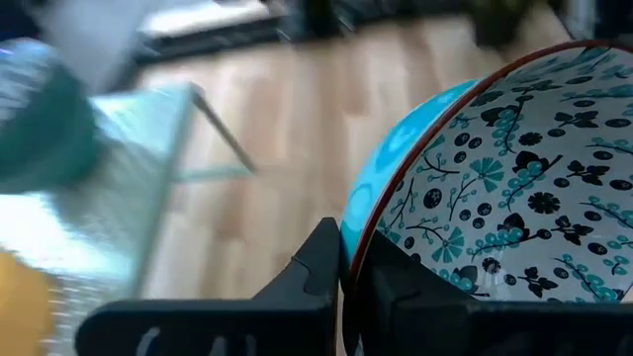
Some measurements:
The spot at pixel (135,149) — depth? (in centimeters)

Estimated at 29.7 cm.

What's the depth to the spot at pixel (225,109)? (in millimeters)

It's 530 mm away.

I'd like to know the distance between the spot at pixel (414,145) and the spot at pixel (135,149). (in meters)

It comes to 0.294 m.

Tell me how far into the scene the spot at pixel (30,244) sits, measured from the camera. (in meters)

The camera is 0.262 m from the spot at pixel (30,244).

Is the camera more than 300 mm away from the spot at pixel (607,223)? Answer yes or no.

no

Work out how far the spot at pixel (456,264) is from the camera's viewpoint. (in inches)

The camera is 5.6 in from the spot at pixel (456,264).

